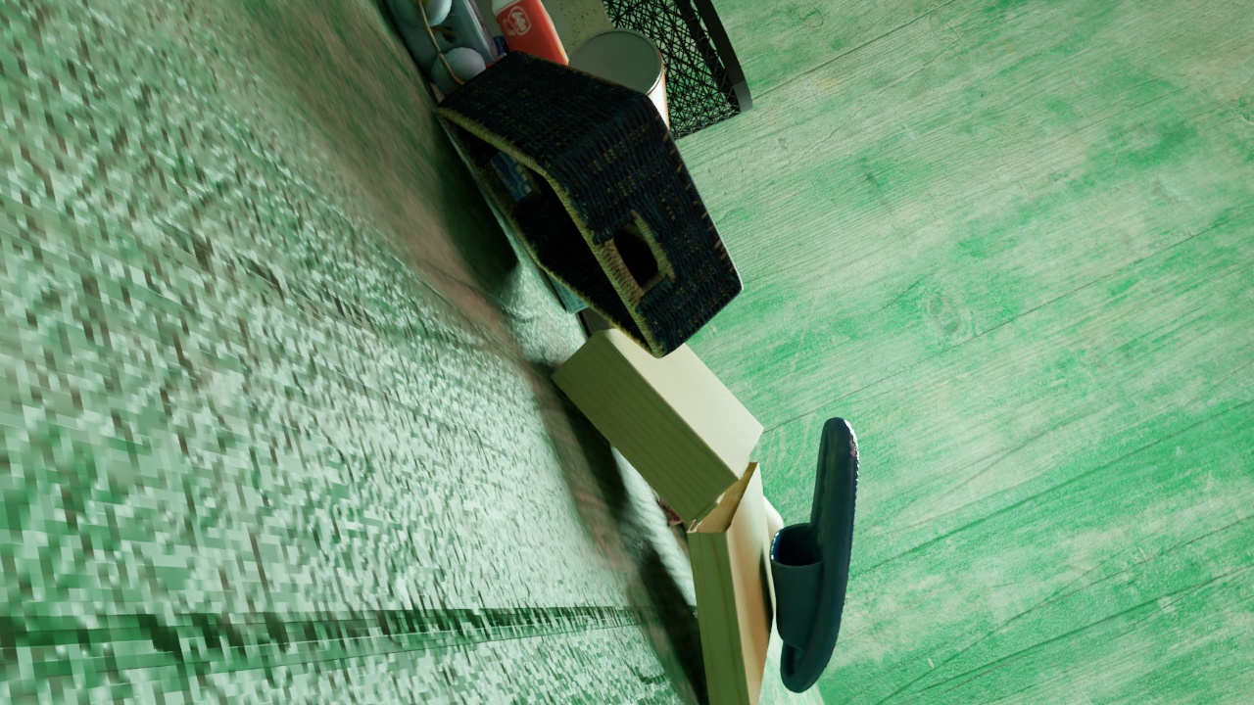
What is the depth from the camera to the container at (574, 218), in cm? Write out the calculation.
Edge pixels: (504, 57), (698, 330)
True span parallel to the image plane ≈ 20.7 cm
Span in the image = √((698 − 504)² + (330 − 57)²) = 335 px
Focal length ≈ 900 px
Depth = focal length × true span / span in the image = 900 × 20.7 / 335 = 55.6 cm
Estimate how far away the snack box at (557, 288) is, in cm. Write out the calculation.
Edge pixels: (493, 39), (576, 312)
True span parallel to the image plane ≈ 23.2 cm
Span in the image = √((576 − 493)² + (312 − 39)²) = 285 px
Depth = focal length × true span / span in the image = 900 × 23.2 / 285 = 73.3 cm
